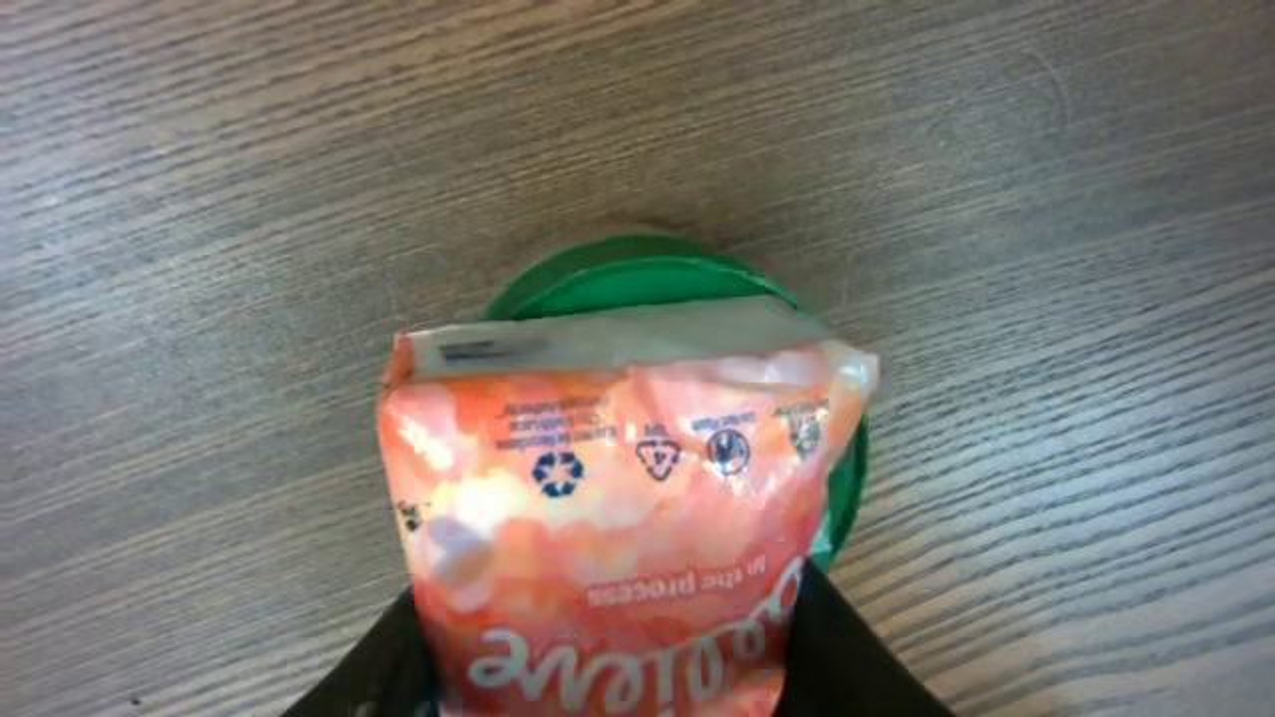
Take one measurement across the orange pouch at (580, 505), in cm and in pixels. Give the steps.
True span ~ 4.7 cm
Edge pixels: (393, 505), (825, 505)
Apparent span = 825 - 393 = 432 px
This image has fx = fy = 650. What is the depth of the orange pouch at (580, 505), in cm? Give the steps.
Depth = focal length * true span / apparent span = 650 * 4.7 / 432 = 7.1 cm
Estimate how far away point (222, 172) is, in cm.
15.4
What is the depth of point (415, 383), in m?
0.068
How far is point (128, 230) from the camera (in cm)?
15.5
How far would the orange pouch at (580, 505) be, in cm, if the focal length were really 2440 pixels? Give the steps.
Depth = focal length * true span / apparent span = 2440 * 4.7 / 432 = 26.5 cm
